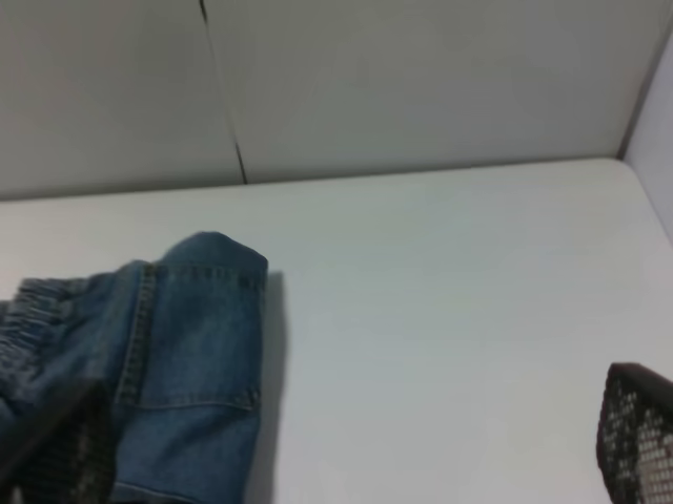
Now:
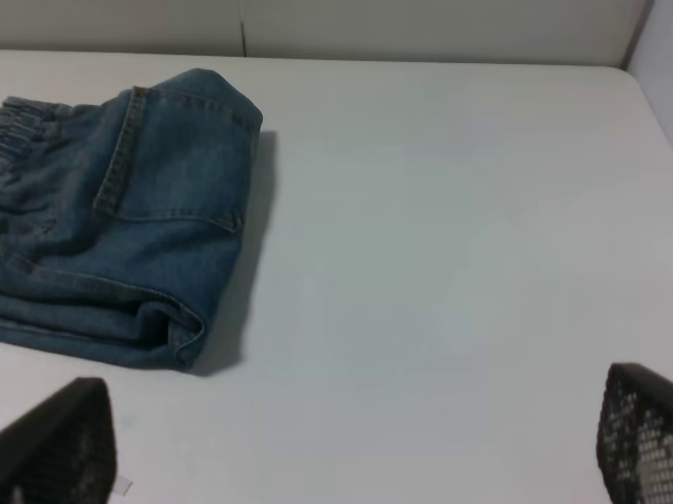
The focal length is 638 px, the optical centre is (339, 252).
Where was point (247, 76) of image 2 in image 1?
[248, 210]
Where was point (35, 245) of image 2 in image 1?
hidden
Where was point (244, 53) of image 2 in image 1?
[244, 179]
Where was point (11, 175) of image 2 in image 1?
[34, 369]
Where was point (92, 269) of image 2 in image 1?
[120, 475]
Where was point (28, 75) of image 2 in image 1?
[38, 230]
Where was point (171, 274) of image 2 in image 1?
[196, 474]
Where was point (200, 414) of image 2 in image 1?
out of view
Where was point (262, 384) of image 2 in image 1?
out of view
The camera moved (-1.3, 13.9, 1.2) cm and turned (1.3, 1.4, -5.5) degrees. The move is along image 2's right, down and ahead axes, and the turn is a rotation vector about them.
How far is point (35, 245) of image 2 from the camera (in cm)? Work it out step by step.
Same point in image 1: hidden, so can't triangulate
Depth ≈ 44.4 cm
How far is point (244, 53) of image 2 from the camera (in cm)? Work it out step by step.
Same point in image 1: (244, 179)
Lens distortion: small
Corrected for the turn = (244, 179) rotated by (-1.3, -1.4, 5.5) degrees = (235, 184)
Disparity in y = 184 - 53 = 131 px
Pixels from centre = 184 - 252 = -68 px
Depth = (focal length · move down - pixels from centre · move ahead) / disparity = (638 · 13.9 - (-68) · 1.2) / 131 = (8868.2 - (-81.6)) / 131 = 8949.8 / 131 = 68.3 cm
